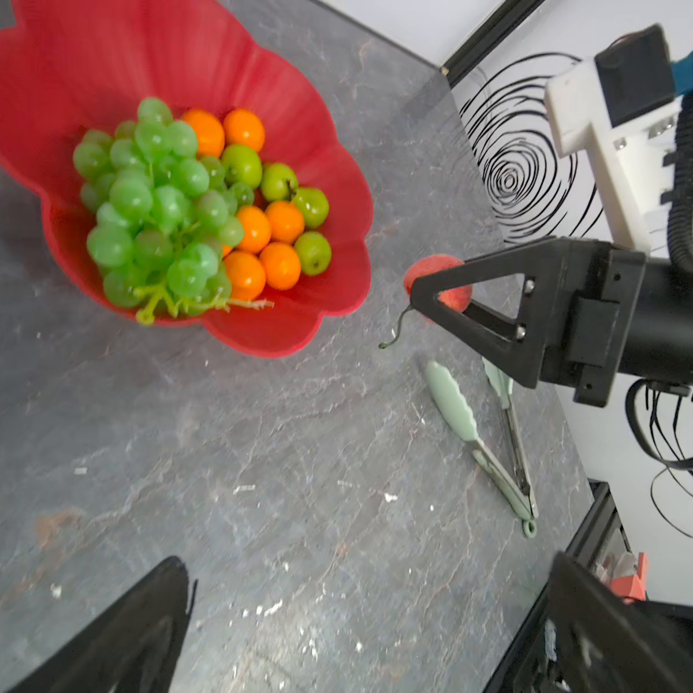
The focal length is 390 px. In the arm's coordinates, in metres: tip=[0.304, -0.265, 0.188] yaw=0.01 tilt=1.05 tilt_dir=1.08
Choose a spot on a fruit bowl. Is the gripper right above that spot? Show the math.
Fruit bowl: at (60, 75)
Where the gripper would land: (159, 549)
Offset right in the image: about -0.107 m
Offset up in the image: about 0.236 m
Image right, in the arm's axes = (cos(yaw), sin(yaw)) = (cos(0.01), sin(0.01)) = (1.000, 0.010)
Image up, in the arm's axes = (-sin(yaw), cos(yaw)) = (-0.010, 1.000)
Move = offset right * image right + offset up * image up = -0.107 * (1.000, 0.010) + 0.236 * (-0.010, 1.000) = (-0.109, 0.235) m
Target = tip + move = (0.304, -0.265) + (-0.109, 0.235) = (0.195, -0.030) m
Length of the move = sqrt((-0.109)^2 + 0.235^2) = 0.259 m
Lined up (within 0.02 m)? 0.259 >= 0.02, so no
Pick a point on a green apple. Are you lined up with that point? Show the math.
Green apple: at (314, 251)
Where the gripper would land: (159, 549)
Offset right in the image: about 0.063 m
Offset up in the image: about 0.197 m
Image right, in the arm's axes = (cos(yaw), sin(yaw)) = (cos(0.01), sin(0.01)) = (1.000, 0.010)
Image up, in the arm's axes = (-sin(yaw), cos(yaw)) = (-0.010, 1.000)
Move = offset right * image right + offset up * image up = 0.063 * (1.000, 0.010) + 0.197 * (-0.010, 1.000) = (0.061, 0.198) m
Target = tip + move = (0.304, -0.265) + (0.061, 0.198) = (0.365, -0.067) m
Length of the move = sqrt(0.061^2 + 0.198^2) = 0.207 m
Lined up (within 0.02 m)? 0.207 >= 0.02, so no
